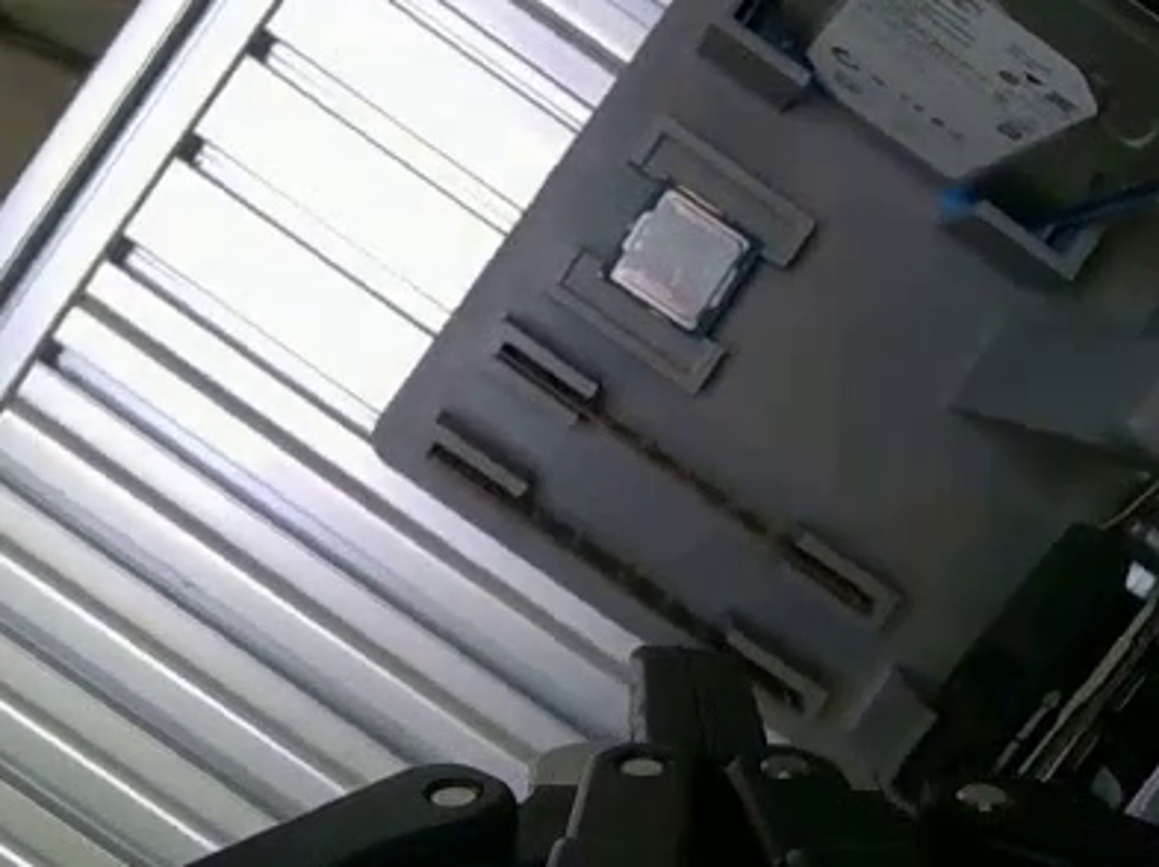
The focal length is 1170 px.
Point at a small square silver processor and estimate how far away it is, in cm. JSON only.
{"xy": [682, 258], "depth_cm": 34.7}
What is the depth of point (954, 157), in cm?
33.0
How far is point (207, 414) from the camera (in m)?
0.37
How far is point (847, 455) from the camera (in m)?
0.36
